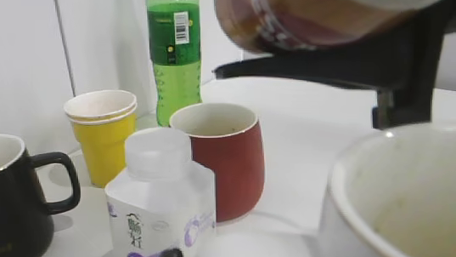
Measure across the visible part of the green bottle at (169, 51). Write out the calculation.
Physical span: about 5.8 cm
Opposite edges: (150, 52), (200, 50)
Span in pixels = sqrt((200 - 150)^2 + (52 - 50)^2) = 50 px
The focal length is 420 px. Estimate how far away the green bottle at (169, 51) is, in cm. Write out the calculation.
Depth = focal length * physical span / span in pixels = 420 * 5.8 / 50 = 48.7 cm
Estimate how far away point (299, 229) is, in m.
0.350
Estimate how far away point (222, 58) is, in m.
0.744
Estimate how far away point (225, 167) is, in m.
0.339
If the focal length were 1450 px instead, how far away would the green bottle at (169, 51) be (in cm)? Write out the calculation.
Depth = focal length * physical span / span in pixels = 1450 * 5.8 / 50 = 168.2 cm
